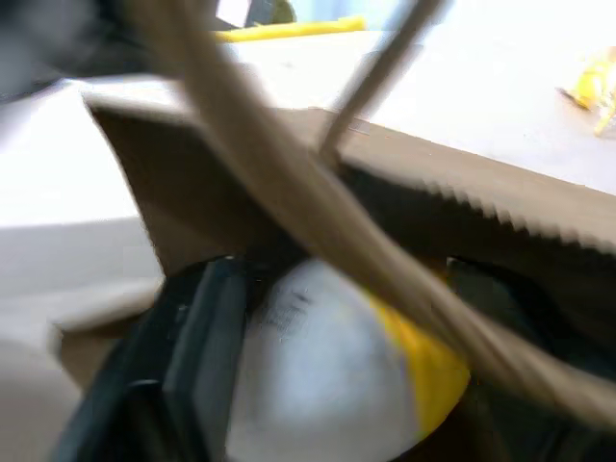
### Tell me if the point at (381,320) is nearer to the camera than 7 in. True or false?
True

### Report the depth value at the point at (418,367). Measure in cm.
8.2 cm

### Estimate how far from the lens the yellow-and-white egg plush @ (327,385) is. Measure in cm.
8.0 cm

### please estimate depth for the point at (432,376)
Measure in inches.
3.3 in

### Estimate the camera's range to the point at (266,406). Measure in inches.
3.2 in

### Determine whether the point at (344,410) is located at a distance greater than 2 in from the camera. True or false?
True

